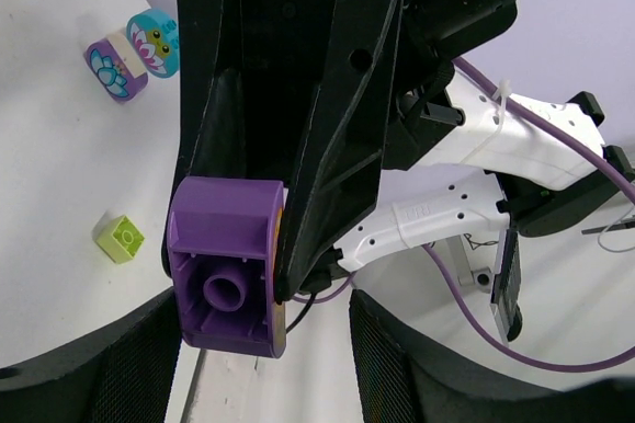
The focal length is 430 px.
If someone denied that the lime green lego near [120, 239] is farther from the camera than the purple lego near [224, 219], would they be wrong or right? Wrong
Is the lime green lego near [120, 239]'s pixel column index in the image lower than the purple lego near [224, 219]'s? Yes
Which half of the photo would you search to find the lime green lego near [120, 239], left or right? Left
